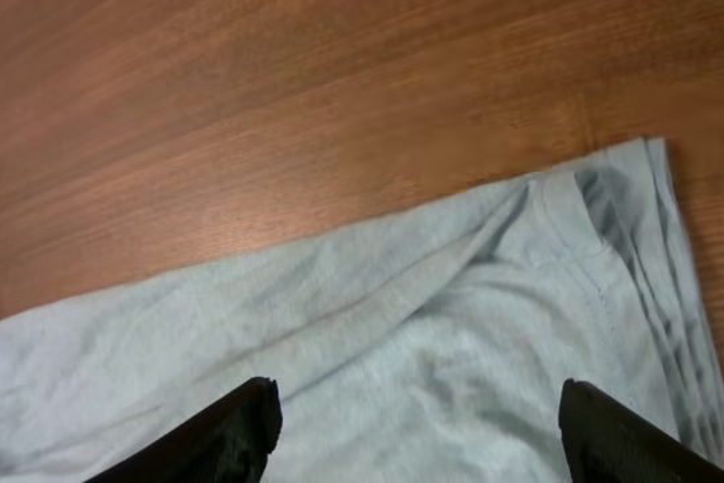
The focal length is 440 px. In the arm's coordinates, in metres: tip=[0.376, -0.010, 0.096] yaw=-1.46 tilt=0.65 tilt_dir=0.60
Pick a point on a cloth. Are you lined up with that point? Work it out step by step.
Cloth: at (398, 322)
Spot straight below the gripper: (500, 349)
Gap right in the image ≈ -0.049 m
Gap up in the image ≈ 0.010 m
Image right, in the arm's axes = (cos(yaw), sin(yaw)) = (cos(-1.46), sin(-1.46)) = (0.111, -0.994)
Image up, in the arm's axes = (-sin(yaw), cos(yaw)) = (0.994, 0.111)
Move = gap right × image right + gap up × image up = -0.049 × (0.111, -0.994) + 0.010 × (0.994, 0.111) = (0.005, 0.050) m
Goal = tip + move = (0.376, -0.010) + (0.005, 0.050) = (0.381, 0.040) m
Distance to move = √(0.005² + 0.050²) = 0.050 m
Lined up (within 0.02 m)? 0.050 ≥ 0.02, so no
